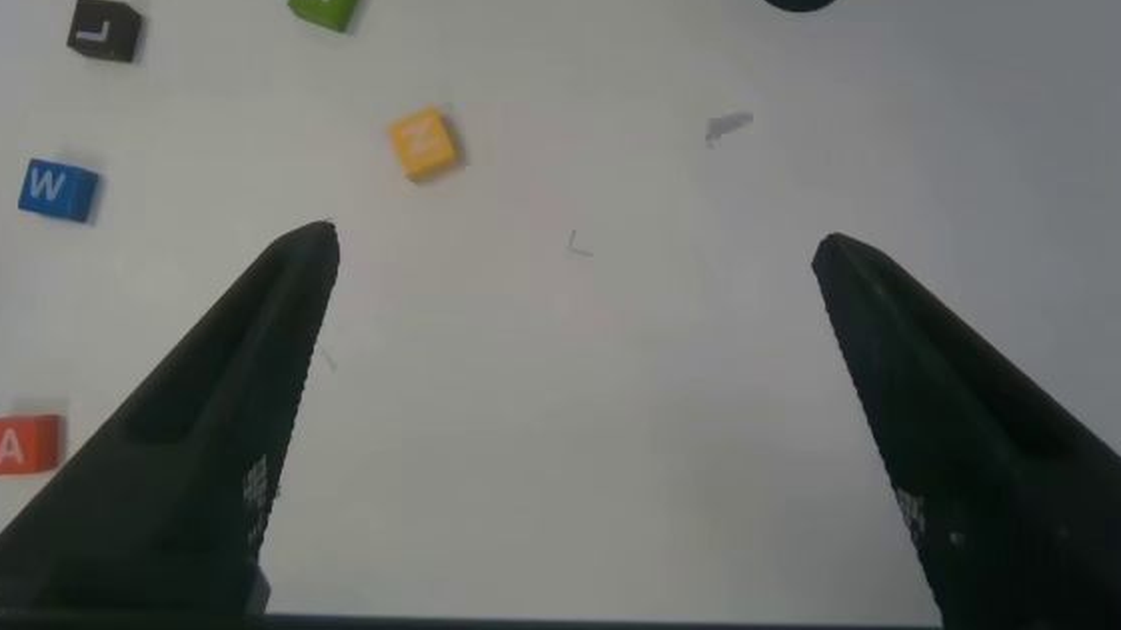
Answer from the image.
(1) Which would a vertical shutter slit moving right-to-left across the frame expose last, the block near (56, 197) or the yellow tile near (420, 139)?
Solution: the block
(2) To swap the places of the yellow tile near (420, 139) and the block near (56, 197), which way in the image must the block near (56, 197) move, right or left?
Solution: right
